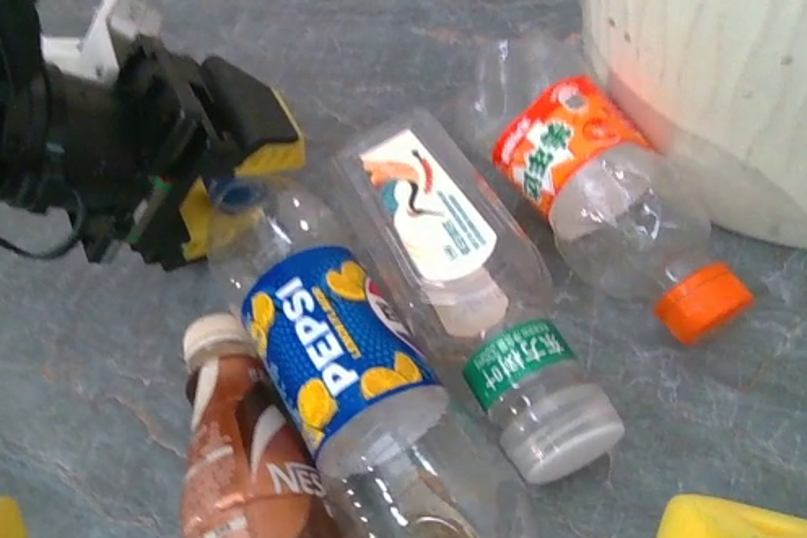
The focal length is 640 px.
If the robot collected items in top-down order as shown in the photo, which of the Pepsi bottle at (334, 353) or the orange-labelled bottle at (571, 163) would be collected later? The Pepsi bottle
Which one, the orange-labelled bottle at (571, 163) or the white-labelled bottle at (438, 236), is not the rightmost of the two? The white-labelled bottle
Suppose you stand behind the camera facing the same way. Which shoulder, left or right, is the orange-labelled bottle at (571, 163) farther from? Left
